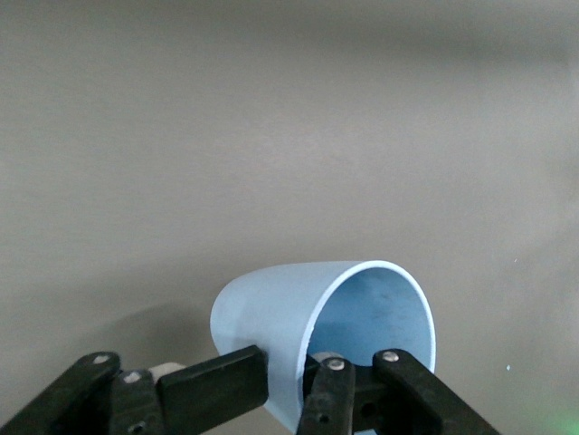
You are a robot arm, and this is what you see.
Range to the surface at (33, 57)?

21.6 cm.

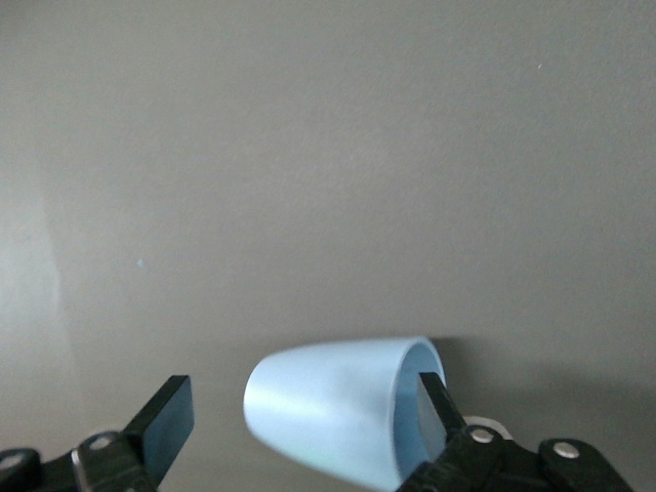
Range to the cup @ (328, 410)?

19.4 cm.

